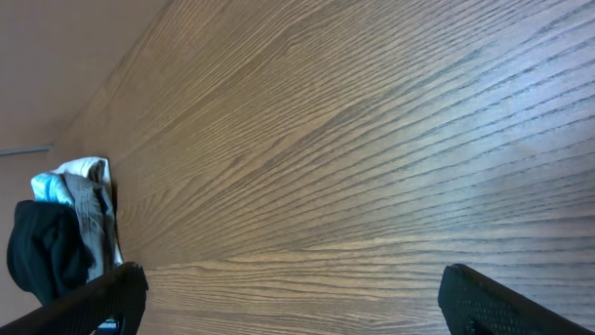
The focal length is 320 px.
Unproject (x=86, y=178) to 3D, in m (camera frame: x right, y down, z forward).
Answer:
(-0.419, 0.021, 0.616)

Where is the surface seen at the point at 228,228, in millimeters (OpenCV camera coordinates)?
(-90, 79, 411)

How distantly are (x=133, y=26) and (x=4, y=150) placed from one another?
2.108 feet

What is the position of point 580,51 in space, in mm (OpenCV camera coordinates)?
(168, -69, 188)

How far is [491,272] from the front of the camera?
229 millimetres

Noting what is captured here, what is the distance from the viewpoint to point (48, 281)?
1.890ft

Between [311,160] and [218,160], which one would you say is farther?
[218,160]

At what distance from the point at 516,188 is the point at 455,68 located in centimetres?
9.3

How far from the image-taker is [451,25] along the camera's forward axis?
229mm

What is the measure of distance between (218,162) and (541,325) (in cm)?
38.5

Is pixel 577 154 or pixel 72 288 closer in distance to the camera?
pixel 577 154

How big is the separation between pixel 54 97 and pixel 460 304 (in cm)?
77.1

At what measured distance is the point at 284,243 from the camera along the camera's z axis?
353 mm

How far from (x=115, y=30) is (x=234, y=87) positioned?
0.826 ft

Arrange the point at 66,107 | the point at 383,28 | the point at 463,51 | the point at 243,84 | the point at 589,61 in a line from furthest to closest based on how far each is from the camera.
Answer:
the point at 66,107 → the point at 243,84 → the point at 383,28 → the point at 463,51 → the point at 589,61

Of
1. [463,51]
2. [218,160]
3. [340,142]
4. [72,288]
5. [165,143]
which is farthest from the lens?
[72,288]

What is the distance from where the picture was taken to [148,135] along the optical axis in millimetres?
522

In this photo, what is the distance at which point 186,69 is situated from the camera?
1.436 ft

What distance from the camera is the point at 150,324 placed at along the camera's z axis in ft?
1.91

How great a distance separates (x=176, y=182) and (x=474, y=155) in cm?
40.5

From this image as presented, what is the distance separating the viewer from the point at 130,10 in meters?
0.44

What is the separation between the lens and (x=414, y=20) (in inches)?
9.65

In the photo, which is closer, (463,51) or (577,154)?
(577,154)
